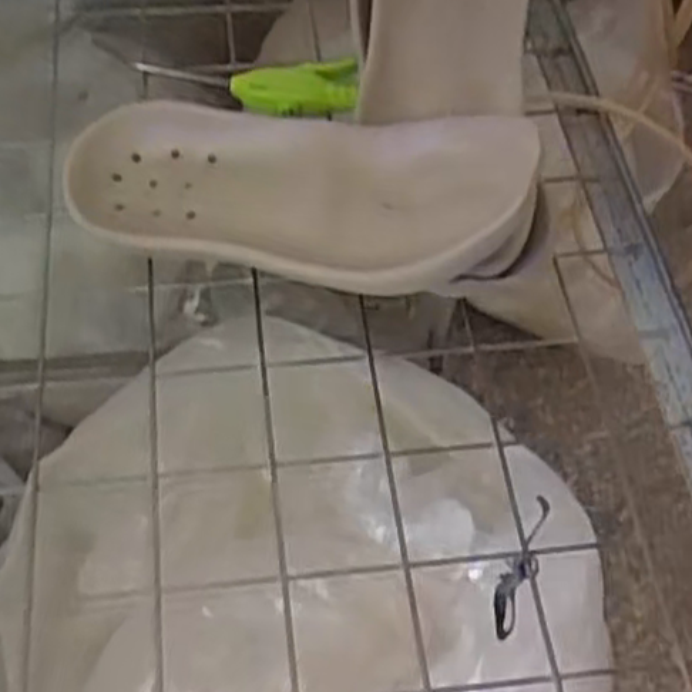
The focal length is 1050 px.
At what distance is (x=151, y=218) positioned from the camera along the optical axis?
650mm

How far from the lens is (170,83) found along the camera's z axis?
760mm

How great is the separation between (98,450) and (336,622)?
320mm

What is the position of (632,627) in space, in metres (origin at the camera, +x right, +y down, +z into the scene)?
(0.360, 0.353, 1.320)

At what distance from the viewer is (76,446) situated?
988 millimetres

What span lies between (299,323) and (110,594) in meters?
0.322

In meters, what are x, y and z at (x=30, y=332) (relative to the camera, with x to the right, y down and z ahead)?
(-0.393, -0.017, 1.304)

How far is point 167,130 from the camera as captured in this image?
25.83 inches

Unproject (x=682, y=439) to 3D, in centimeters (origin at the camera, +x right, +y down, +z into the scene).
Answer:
(19.3, 5.4, 60.3)

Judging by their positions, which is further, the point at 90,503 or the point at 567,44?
the point at 90,503

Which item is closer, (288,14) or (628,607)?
(288,14)

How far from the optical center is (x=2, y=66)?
149.1 cm

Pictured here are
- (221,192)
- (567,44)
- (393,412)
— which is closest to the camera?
(221,192)

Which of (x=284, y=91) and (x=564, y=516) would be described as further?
(x=564, y=516)

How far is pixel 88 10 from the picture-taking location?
2.632 feet

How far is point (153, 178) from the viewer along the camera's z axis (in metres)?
0.664

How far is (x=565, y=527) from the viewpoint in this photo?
85.9 centimetres

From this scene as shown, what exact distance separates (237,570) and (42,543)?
0.238m

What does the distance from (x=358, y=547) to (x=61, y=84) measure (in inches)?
17.46

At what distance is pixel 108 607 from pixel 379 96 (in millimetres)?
574

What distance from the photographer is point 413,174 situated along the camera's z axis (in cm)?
60.7

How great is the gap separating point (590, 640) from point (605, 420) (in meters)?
0.712

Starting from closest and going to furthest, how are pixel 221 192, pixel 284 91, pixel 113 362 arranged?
pixel 221 192
pixel 284 91
pixel 113 362
